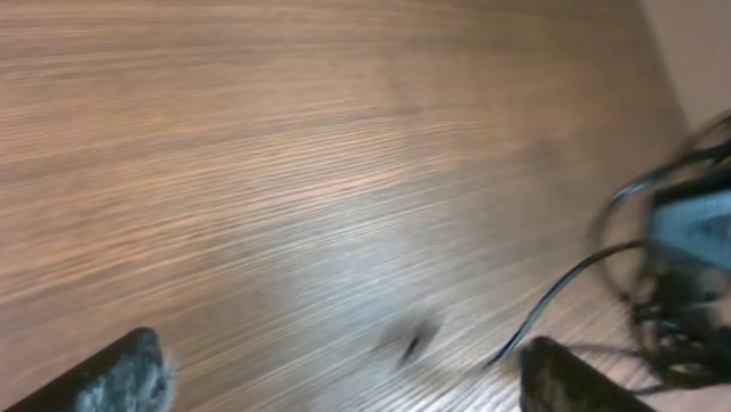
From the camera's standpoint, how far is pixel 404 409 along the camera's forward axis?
341mm

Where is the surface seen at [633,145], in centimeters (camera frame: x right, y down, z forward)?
(32.9, -7.5, 63.8)

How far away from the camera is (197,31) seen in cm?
30.4

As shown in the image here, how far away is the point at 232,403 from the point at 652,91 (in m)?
0.70

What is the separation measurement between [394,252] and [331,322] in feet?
0.24

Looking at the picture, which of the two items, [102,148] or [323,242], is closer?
[102,148]

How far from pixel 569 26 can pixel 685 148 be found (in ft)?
0.92

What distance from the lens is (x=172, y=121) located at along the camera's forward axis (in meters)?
0.28

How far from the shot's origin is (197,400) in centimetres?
26.2

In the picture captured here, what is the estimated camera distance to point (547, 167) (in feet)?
1.67

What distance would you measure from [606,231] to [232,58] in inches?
16.86

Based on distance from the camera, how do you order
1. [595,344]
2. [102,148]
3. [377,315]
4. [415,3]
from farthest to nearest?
[595,344] > [415,3] > [377,315] > [102,148]

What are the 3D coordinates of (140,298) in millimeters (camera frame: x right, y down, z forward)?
(-112, 46, 255)

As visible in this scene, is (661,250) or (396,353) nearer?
(661,250)

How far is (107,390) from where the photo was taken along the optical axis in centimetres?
7.7

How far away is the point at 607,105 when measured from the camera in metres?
0.62

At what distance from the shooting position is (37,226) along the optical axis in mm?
233
